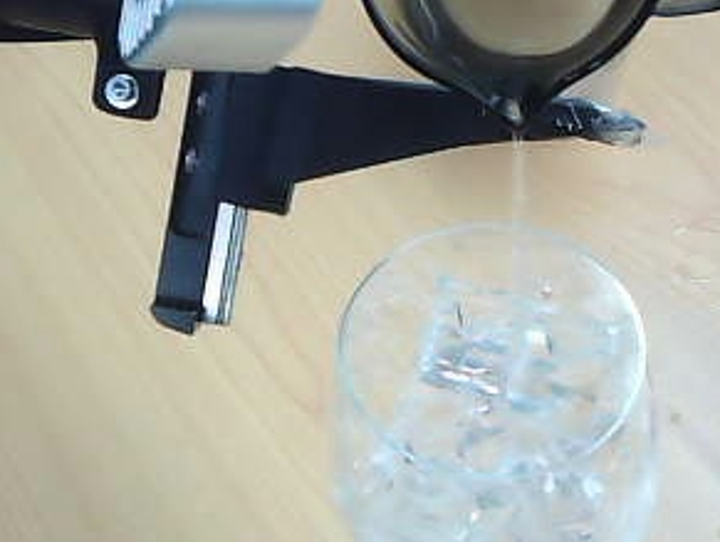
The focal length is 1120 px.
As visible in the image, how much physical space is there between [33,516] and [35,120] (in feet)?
0.753

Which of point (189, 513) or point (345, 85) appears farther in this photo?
point (189, 513)

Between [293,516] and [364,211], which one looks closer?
[293,516]

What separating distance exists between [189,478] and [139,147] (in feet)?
0.632

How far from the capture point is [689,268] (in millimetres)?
491

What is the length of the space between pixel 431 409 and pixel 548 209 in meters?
0.281

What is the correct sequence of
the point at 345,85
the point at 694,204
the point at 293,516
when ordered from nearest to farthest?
the point at 345,85 → the point at 293,516 → the point at 694,204

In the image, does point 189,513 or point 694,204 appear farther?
point 694,204

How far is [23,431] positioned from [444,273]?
27.6 centimetres

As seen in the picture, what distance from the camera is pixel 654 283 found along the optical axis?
488 millimetres

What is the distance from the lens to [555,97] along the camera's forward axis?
0.758 ft

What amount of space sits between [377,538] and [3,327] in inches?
11.73

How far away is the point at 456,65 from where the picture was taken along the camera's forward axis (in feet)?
0.727

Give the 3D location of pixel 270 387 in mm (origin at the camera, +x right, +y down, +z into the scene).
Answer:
(-37, 49, 473)

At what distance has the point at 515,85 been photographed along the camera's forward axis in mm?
223

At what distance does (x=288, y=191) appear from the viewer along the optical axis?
22.2 cm

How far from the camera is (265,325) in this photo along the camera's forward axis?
0.493 meters

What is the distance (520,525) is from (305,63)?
1.269ft

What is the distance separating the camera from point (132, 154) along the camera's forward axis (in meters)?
0.565

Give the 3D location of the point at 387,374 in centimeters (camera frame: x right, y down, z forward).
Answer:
(0.6, 2.3, 25.2)

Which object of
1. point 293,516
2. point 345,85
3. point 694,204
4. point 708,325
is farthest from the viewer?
point 694,204

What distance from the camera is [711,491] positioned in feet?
1.403

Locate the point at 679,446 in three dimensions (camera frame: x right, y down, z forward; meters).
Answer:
(0.122, 0.067, 0.440)
